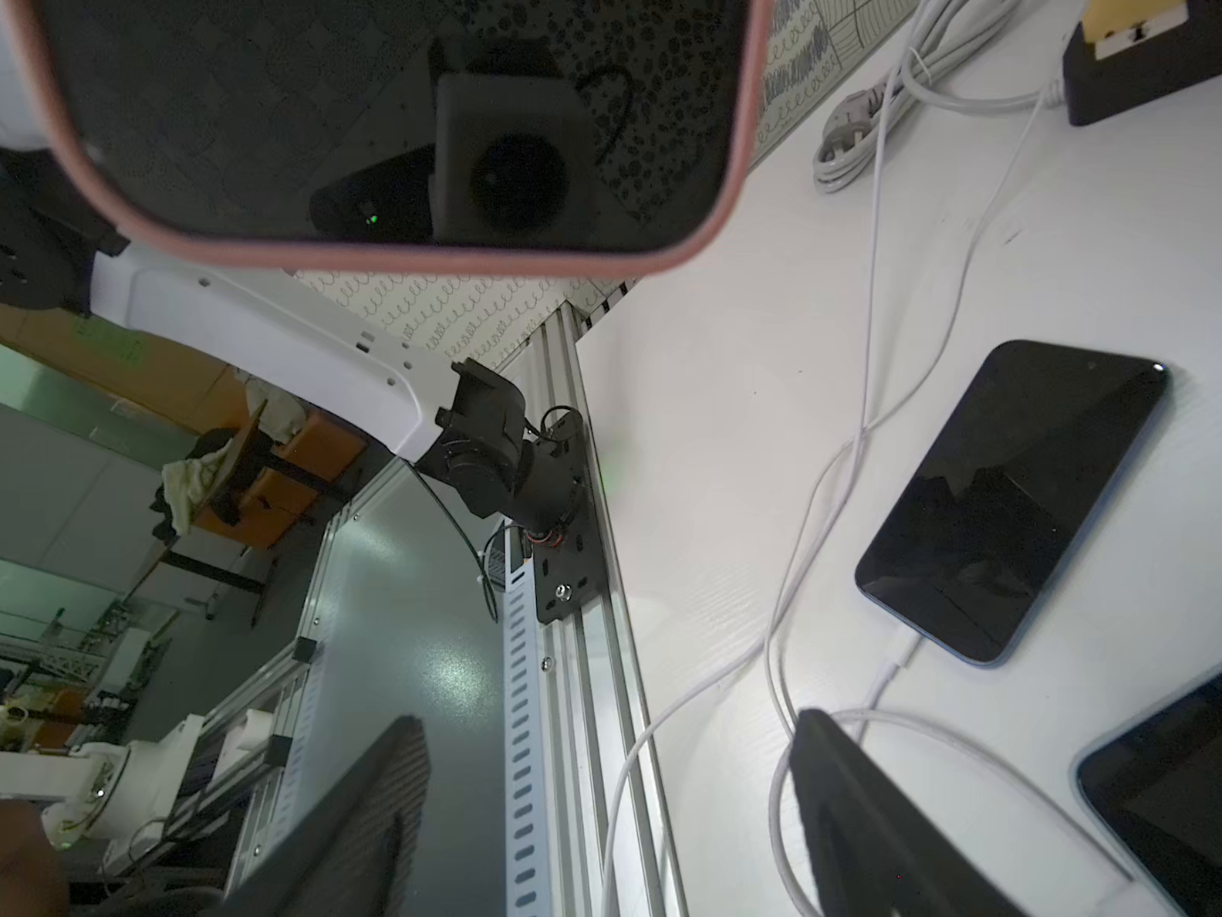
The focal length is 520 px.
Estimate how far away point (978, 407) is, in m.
0.273
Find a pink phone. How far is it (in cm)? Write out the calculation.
Pixel: (316, 179)
Endpoints: (49, 135), (752, 135)
Span in pixels = 752 - 49 = 703 px
Actual span ≈ 7.1 cm
Distance from the camera = focal length × actual span / span in pixels = 520 × 7.1 / 703 = 5.3 cm
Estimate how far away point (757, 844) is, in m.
0.255
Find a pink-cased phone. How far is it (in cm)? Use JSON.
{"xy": [234, 253], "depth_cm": 5.6}
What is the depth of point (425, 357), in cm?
37.0
